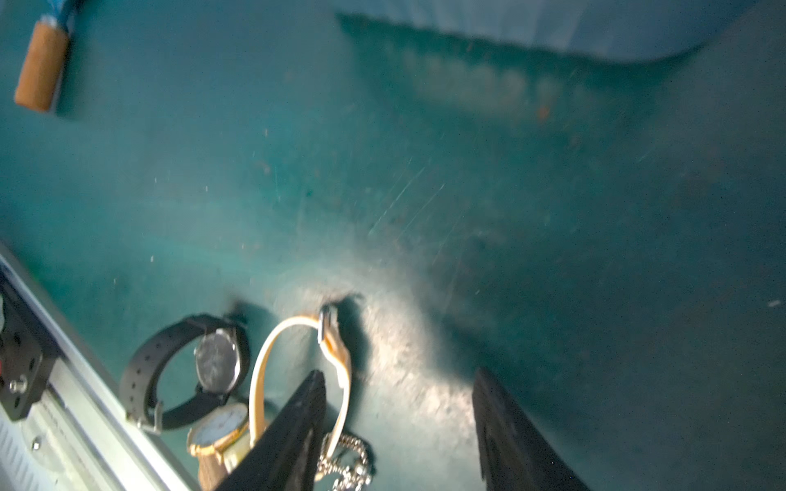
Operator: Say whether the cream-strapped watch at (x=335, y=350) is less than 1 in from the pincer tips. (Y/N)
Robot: N
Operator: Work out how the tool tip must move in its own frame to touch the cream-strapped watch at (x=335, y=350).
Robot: left 1.2 in, then down 1.0 in, then forward 1.6 in
